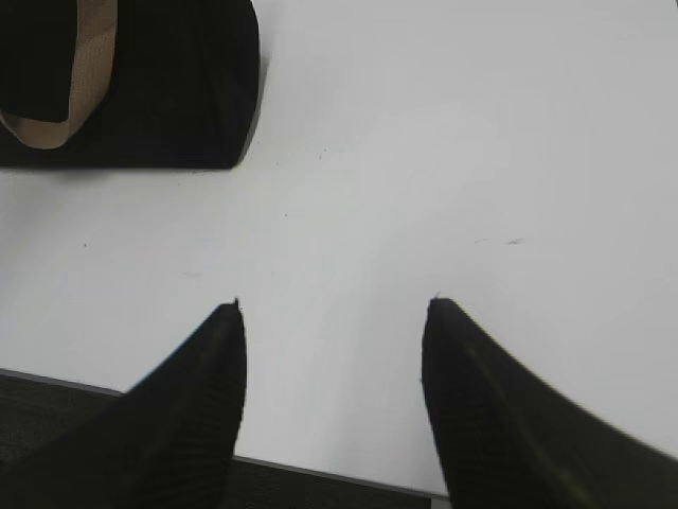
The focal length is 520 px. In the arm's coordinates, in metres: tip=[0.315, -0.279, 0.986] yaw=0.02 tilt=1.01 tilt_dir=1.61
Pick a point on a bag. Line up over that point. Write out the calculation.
Bag: at (160, 86)
Where the gripper would land: (342, 481)
Error right in the picture: about -0.118 m
Error up in the picture: about 0.240 m
Picture right, in the arm's axes = (cos(yaw), sin(yaw)) = (cos(0.02), sin(0.02)) = (1.000, 0.020)
Picture up, in the arm's axes = (-sin(yaw), cos(yaw)) = (-0.020, 1.000)
Move = error right * picture right + error up * picture up = -0.118 * (1.000, 0.020) + 0.240 * (-0.020, 1.000) = (-0.123, 0.238) m
New position = tip + move = (0.315, -0.279) + (-0.123, 0.238) = (0.192, -0.041) m
Distance to move = sqrt((-0.123)^2 + 0.238^2) = 0.268 m
Lined up before moving (within 0.02 m)? 0.268 >= 0.02, so no
